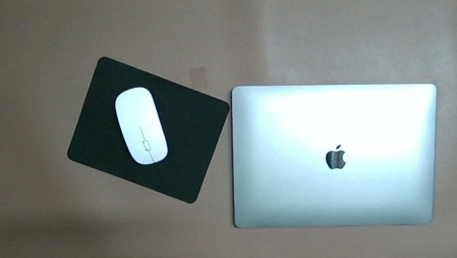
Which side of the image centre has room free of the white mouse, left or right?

Right.

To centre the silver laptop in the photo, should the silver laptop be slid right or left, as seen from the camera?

Left.

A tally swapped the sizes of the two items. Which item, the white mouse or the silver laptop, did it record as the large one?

The white mouse.

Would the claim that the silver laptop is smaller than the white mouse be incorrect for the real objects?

Yes.

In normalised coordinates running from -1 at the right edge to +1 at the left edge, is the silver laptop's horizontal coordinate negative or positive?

Negative.

